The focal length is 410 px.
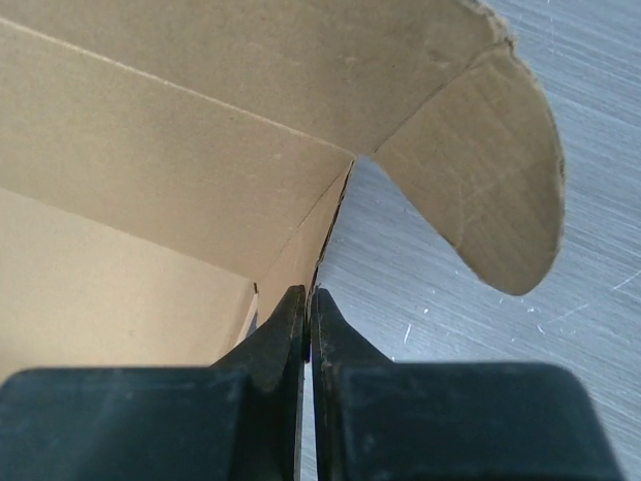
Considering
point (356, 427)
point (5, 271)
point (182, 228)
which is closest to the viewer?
point (356, 427)

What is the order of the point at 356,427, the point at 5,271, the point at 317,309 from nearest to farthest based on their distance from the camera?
the point at 356,427, the point at 317,309, the point at 5,271

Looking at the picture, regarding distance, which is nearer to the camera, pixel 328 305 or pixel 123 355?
pixel 328 305

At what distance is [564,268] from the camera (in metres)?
0.339

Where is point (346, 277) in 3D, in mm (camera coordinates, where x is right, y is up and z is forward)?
(22, -31, 349)

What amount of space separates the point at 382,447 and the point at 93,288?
1.181 feet

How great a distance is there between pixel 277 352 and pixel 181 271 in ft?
0.916

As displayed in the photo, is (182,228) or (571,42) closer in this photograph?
(182,228)

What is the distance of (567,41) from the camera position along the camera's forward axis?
0.341 m

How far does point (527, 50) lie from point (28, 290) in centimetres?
46.2

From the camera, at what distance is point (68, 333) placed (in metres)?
0.327

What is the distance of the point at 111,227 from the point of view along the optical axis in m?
0.344

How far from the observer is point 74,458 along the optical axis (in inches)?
1.15

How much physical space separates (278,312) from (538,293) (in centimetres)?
29.9

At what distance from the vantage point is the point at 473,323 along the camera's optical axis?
1.126ft

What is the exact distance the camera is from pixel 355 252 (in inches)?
13.74

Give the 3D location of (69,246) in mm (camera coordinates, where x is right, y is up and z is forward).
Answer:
(-212, -5, 335)

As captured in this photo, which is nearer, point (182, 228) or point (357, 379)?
point (357, 379)

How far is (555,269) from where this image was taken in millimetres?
339

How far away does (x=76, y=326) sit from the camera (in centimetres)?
32.8

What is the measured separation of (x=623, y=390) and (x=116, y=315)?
426 mm

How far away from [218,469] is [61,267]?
1.196 feet

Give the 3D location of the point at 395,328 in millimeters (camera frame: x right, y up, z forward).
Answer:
(64, -75, 347)
